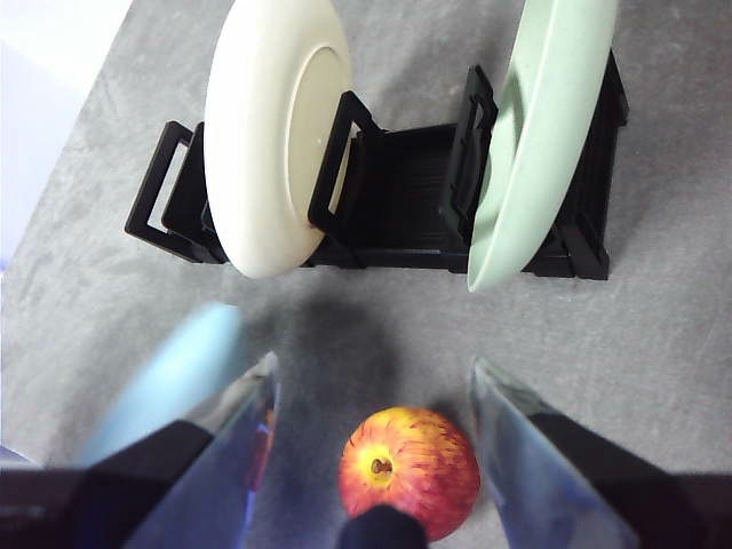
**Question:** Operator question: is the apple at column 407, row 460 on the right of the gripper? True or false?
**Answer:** True

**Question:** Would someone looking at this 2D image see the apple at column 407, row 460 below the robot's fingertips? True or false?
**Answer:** True

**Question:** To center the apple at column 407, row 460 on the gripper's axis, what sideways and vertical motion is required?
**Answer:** 1.7 centimetres to the right, 11.0 centimetres down

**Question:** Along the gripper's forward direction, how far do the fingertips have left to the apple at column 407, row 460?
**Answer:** Roughly 9.4 centimetres

